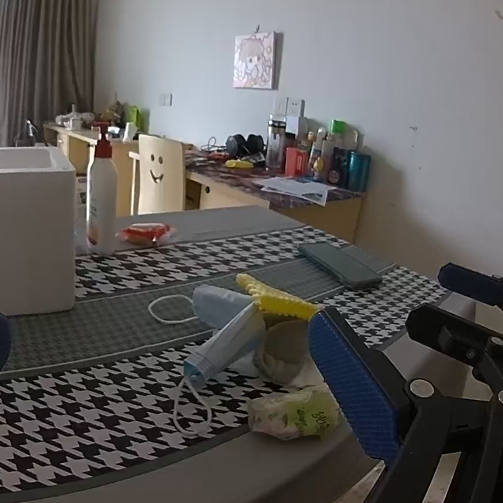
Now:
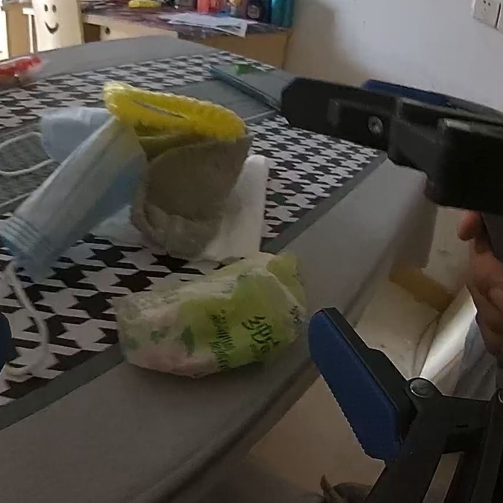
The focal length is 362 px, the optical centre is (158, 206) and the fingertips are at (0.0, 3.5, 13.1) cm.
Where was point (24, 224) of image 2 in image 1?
[203, 358]
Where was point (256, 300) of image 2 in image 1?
[320, 403]
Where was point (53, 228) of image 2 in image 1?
[217, 362]
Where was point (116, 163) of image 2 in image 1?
[251, 330]
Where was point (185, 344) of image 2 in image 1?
[284, 421]
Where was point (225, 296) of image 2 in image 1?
[305, 401]
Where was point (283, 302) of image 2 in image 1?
[335, 404]
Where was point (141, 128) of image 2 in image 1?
[266, 311]
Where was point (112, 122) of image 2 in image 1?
[255, 307]
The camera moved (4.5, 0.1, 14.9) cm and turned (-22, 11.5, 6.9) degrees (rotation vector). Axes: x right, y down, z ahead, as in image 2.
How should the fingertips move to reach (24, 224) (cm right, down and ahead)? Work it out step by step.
Match in image 1: (203, 358)
Lens distortion: too large to triangulate
Estimated depth ≈ 15.4 cm
Right of the camera ≈ -6.0 cm
Down from the camera ≈ 0.8 cm
From the fingertips = (right, down, depth) - fingertips = (-6.0, 0.8, 15.4) - (0.0, 3.5, 13.1) = (-6.0, -2.7, 2.3) cm
Between the fingers? no
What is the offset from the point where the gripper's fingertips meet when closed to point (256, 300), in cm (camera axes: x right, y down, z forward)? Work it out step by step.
Match in image 1: (320, 403)
Lens distortion: too large to triangulate
Estimated depth ≈ 13.5 cm
Right of the camera ≈ 3.9 cm
Down from the camera ≈ 3.7 cm
From the fingertips = (right, down, depth) - fingertips = (3.9, 3.7, 13.5) - (0.0, 3.5, 13.1) = (3.9, 0.2, 0.4) cm
Between the fingers? maybe
